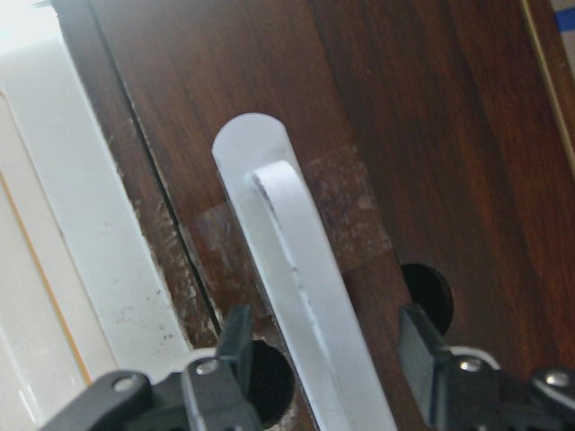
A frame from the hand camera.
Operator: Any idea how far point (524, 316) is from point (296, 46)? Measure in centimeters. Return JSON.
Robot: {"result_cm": 15.6}
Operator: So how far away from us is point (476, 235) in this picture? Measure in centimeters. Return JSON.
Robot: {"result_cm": 18.7}
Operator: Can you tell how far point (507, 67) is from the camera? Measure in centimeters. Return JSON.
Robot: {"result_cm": 18.8}
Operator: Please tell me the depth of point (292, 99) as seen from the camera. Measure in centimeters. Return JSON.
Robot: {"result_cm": 16.7}
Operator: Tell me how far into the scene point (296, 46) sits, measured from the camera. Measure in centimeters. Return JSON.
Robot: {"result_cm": 16.7}
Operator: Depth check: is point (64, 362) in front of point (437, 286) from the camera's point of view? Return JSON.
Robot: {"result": true}
